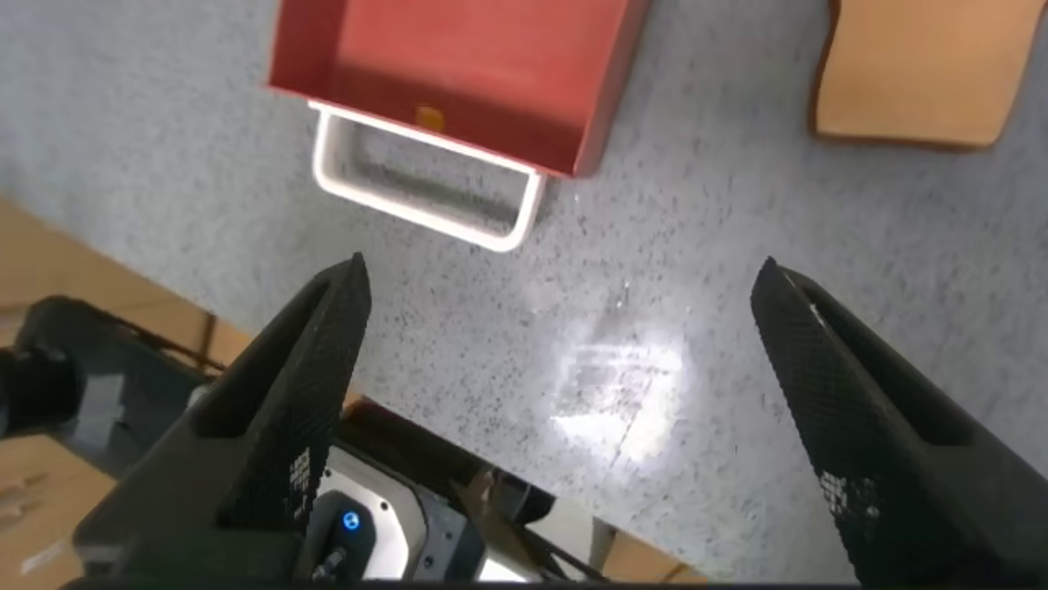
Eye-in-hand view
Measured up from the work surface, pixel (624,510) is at 0 cm.
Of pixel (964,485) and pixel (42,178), pixel (42,178) is lower.
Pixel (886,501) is 25 cm above the work surface.
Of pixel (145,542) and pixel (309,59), pixel (309,59) is lower.
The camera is 33 cm above the work surface.
